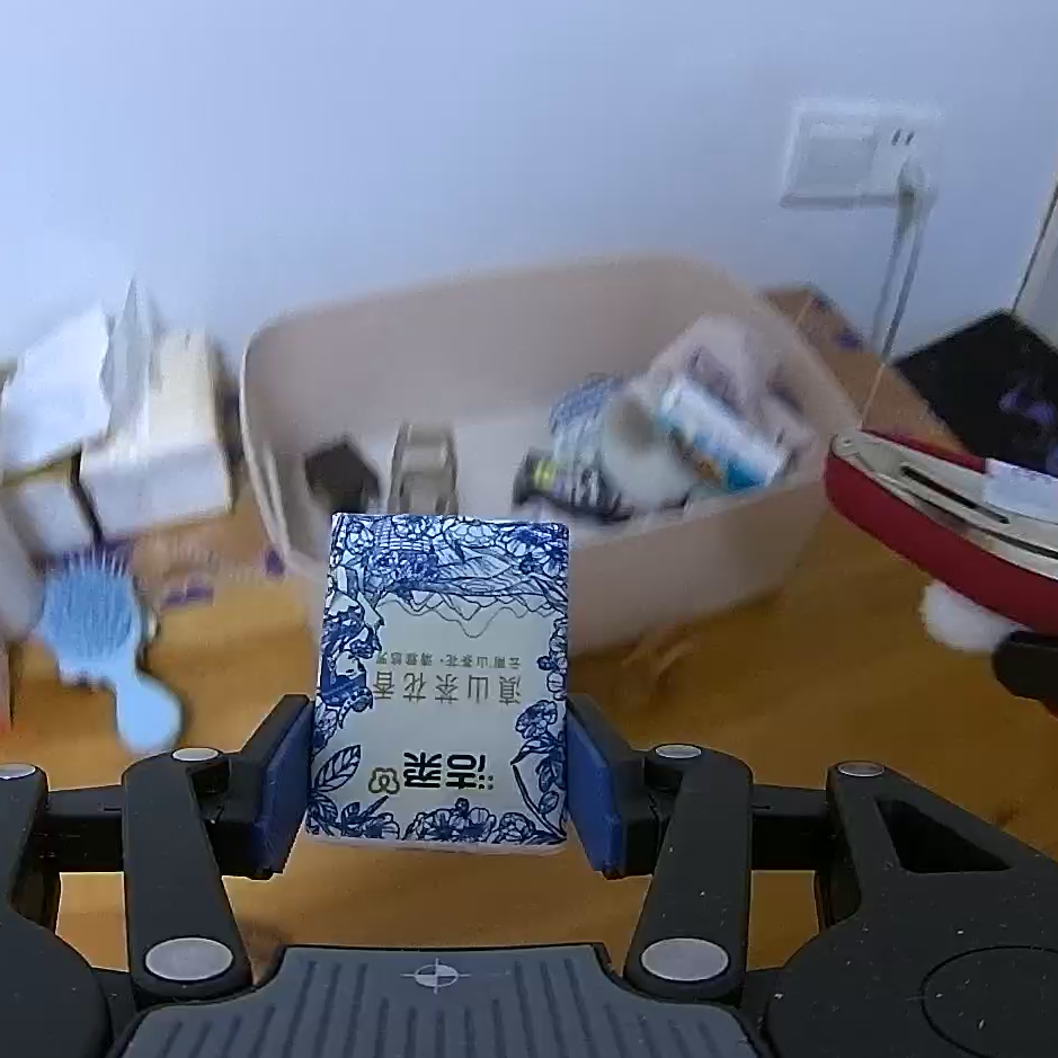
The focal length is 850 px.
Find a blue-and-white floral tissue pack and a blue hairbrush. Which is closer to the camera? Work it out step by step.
Blue-and-white floral tissue pack: pixel (442, 667), depth ≈ 13.0 cm
Blue hairbrush: pixel (104, 645), depth ≈ 43.1 cm
Comparison: 13.0 < 43.1
Answer: blue-and-white floral tissue pack
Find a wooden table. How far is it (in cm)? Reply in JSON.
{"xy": [836, 701], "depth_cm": 40.9}
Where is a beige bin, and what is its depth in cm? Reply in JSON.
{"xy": [554, 476], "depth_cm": 45.7}
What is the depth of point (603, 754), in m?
0.111
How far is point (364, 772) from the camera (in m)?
0.125
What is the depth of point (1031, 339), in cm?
70.5
